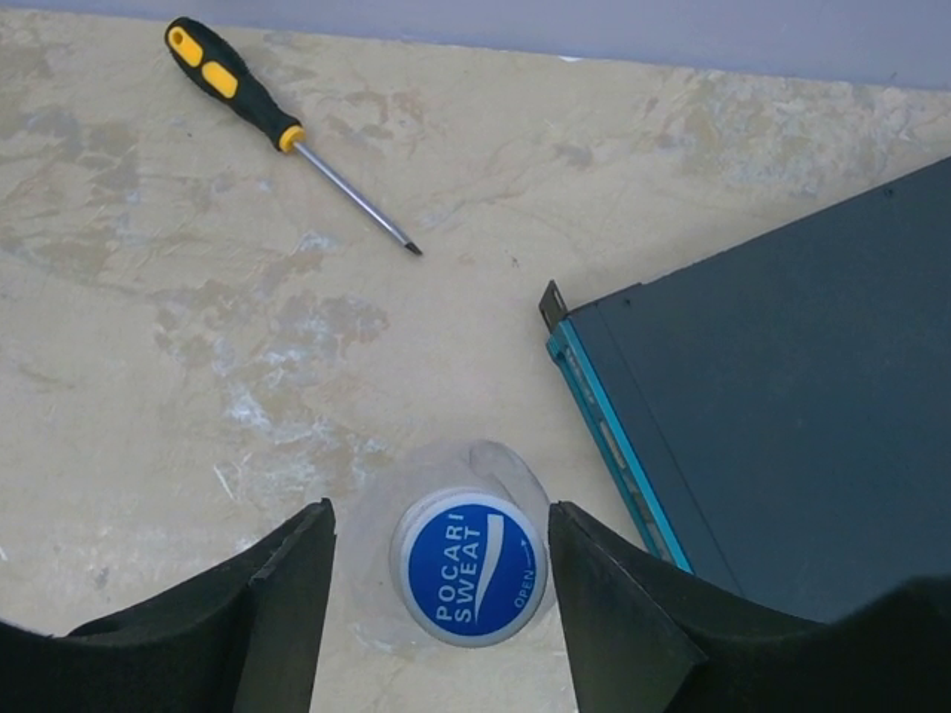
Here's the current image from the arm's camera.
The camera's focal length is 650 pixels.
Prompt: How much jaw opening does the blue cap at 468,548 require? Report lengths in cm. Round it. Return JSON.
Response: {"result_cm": 3}

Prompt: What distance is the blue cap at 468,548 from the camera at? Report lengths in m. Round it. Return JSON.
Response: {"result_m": 0.12}

